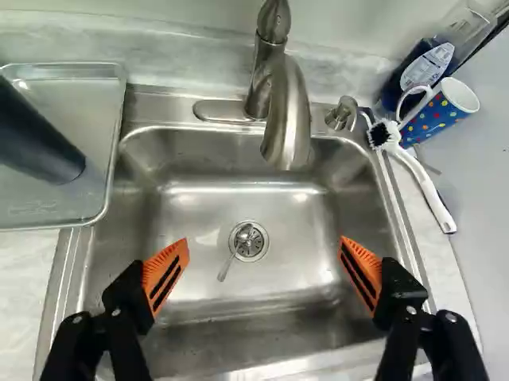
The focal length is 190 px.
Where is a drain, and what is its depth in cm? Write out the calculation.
Pixel: (251, 250)
Edge pixels: (228, 241), (268, 241)
Apparent size = 268 - 228 = 40 px
Real size ≈ 11.3 cm
Depth = focal length * real size / apparent size = 190 * 11.3 / 40 = 53.7 cm
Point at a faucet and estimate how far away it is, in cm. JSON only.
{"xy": [276, 98], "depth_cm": 18.0}
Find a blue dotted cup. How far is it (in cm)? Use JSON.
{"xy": [451, 102], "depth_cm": 33.7}
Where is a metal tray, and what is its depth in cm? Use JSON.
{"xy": [76, 95], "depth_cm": 35.5}
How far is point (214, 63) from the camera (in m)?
0.39
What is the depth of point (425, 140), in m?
0.46
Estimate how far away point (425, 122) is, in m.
0.39
